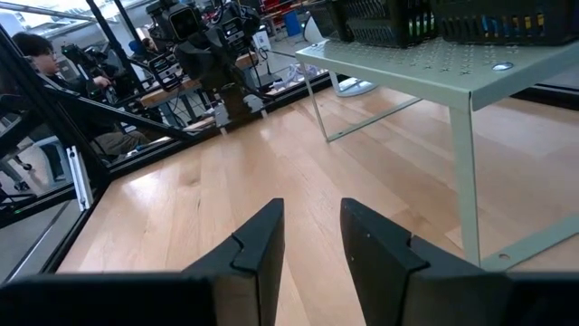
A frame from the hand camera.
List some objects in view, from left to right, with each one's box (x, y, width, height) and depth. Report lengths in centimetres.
black plastic basket: [304, 0, 50, 42], 36.1 cm
black plastic basket: [339, 0, 98, 48], 24.2 cm
black plastic basket: [432, 0, 147, 45], 18.5 cm

